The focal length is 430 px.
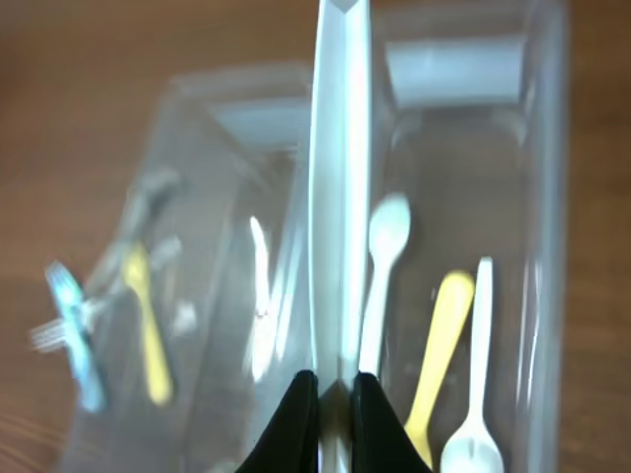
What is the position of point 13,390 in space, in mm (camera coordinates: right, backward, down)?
(-298, -434, 153)

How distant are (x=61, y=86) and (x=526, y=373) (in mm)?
619

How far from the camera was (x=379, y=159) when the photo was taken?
0.35 m

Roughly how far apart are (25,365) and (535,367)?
466 millimetres

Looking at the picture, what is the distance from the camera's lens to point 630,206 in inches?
10.48

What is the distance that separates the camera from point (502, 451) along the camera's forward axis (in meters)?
0.26

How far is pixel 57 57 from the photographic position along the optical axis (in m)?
0.59

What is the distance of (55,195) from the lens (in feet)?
1.64

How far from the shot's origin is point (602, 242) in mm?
267

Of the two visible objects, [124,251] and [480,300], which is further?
[124,251]

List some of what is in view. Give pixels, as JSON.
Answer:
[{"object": "white spoon", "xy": [339, 171]}]

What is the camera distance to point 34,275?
47.3 cm

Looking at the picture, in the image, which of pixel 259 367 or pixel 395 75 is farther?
pixel 259 367

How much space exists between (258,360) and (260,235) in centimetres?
10.4

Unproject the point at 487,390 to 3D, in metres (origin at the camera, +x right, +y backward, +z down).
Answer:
(0.109, -0.266, 0.098)

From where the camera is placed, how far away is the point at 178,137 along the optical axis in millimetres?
450

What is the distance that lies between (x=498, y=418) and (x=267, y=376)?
167mm

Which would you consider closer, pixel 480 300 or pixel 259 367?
pixel 480 300
